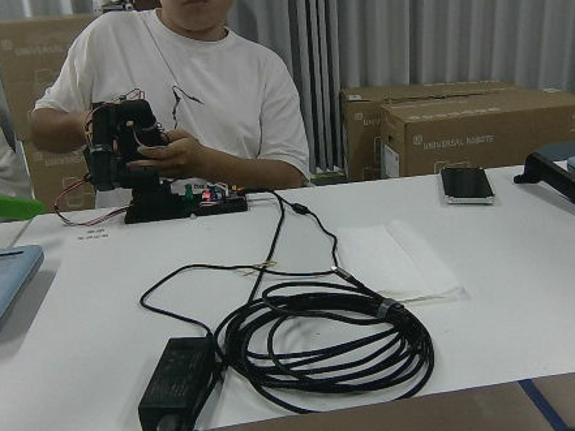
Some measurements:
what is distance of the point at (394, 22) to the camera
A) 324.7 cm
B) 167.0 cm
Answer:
A) 324.7 cm
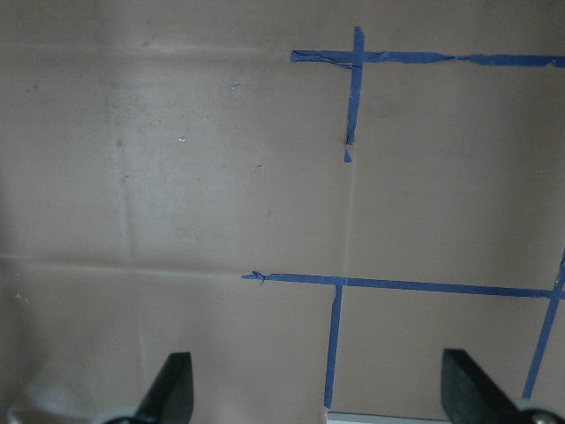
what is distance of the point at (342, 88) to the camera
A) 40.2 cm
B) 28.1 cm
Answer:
A) 40.2 cm
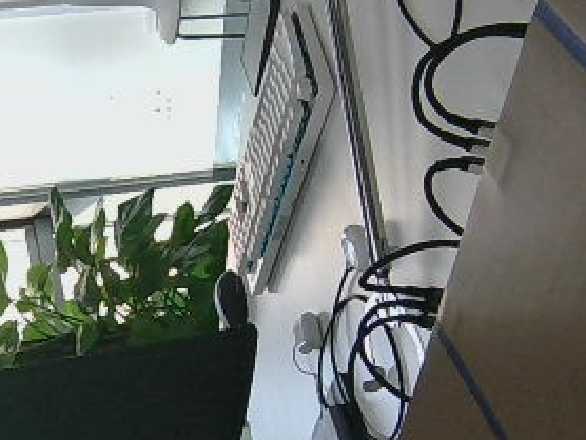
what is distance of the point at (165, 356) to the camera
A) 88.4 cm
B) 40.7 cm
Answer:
A) 88.4 cm
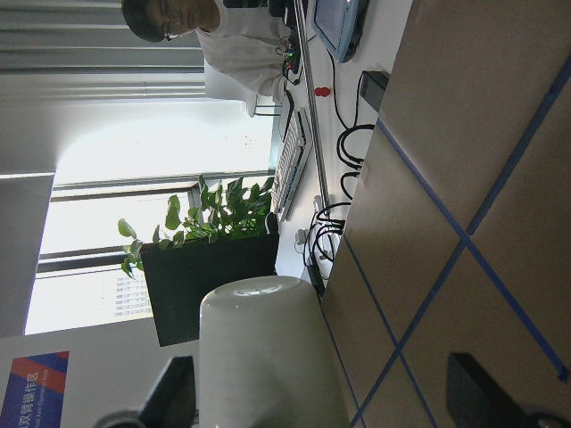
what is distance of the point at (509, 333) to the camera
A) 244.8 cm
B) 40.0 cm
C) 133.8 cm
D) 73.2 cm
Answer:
B) 40.0 cm
